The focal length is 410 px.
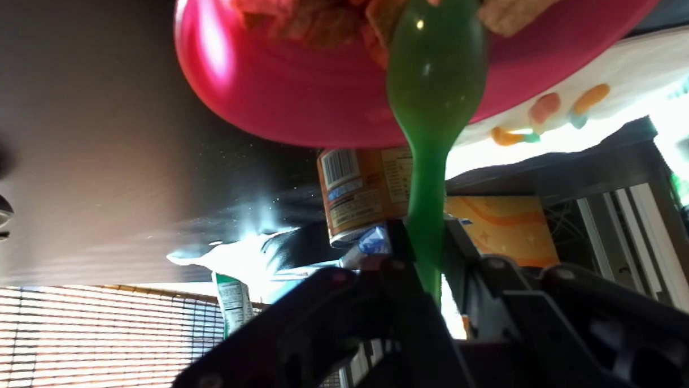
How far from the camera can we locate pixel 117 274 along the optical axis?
0.587 metres

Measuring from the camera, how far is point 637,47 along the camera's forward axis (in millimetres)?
216

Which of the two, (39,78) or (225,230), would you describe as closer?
(39,78)

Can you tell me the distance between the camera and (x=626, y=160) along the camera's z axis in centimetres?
45.6

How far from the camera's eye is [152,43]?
0.157 meters

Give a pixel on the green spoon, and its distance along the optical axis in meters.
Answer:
(432, 97), 0.139 meters

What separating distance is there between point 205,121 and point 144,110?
30 millimetres

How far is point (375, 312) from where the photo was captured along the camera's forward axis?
0.399 feet

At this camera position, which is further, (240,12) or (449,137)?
(449,137)

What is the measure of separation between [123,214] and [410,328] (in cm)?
31.7

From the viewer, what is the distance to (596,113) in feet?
0.950

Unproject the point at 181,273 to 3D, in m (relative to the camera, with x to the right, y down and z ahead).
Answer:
(-0.259, 0.126, 0.662)

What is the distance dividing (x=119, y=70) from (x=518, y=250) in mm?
450

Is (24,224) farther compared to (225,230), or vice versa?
(225,230)

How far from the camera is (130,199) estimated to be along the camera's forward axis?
31.2cm

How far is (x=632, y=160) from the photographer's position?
0.461 metres

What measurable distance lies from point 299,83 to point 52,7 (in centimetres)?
8.1

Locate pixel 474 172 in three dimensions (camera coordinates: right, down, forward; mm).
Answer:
(127, -21, 403)
